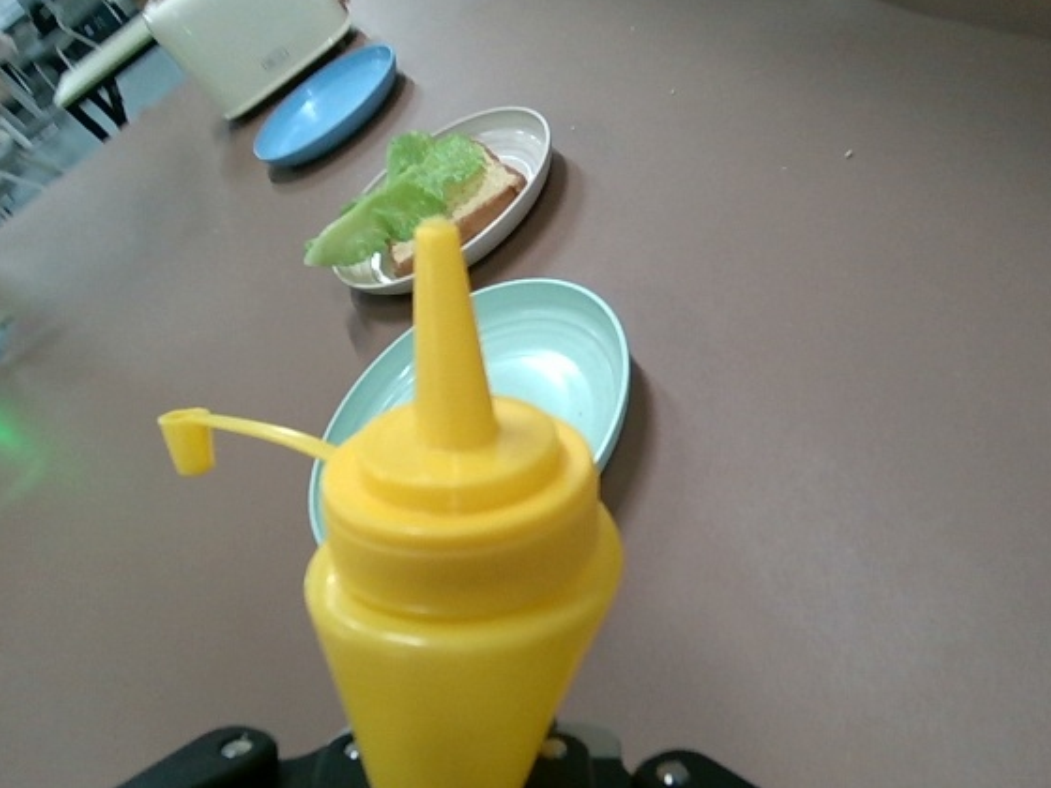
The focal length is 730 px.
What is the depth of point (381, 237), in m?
0.537
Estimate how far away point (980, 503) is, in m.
0.263
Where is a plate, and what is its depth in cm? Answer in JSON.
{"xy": [554, 340], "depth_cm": 41.5}
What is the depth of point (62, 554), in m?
0.555
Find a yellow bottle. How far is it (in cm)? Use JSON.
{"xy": [462, 578], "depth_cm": 8.9}
